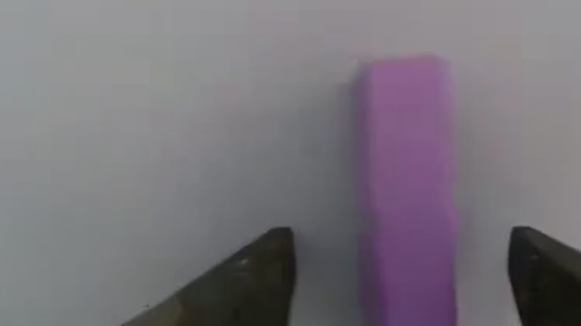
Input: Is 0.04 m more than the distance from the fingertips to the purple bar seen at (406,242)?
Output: yes
